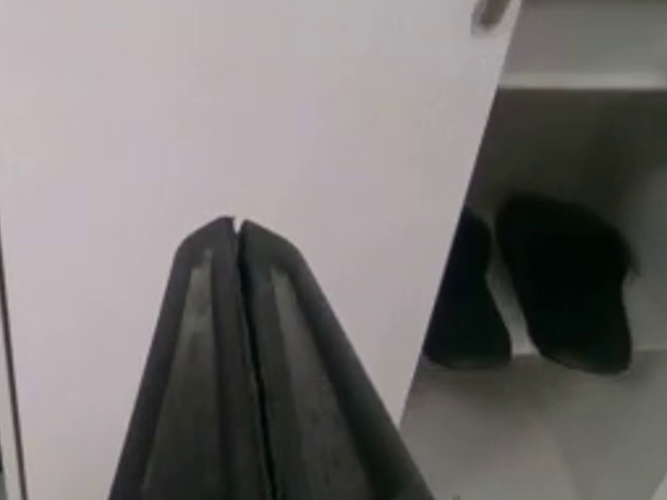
What's the camera depth reading for the dark slippers at pixel (532, 284), in centimeters? A rough figure will do.

73 centimeters

Tell me how far into the scene point (430, 176) sits, measured from the camera. Give it in centimeters. A rough figure will do.

50 centimeters

distance camera point (537, 257)
Give it in centimeters. A rough figure will do.

75 centimeters

Camera-to-point (553, 24) range, in centimeters? A rough figure will do.

61 centimeters

Distance from camera: which is greater, point (445, 145) or point (524, 325)?

point (524, 325)

how about point (425, 132), is it farther than 88 centimeters from the camera
(Y/N)

N

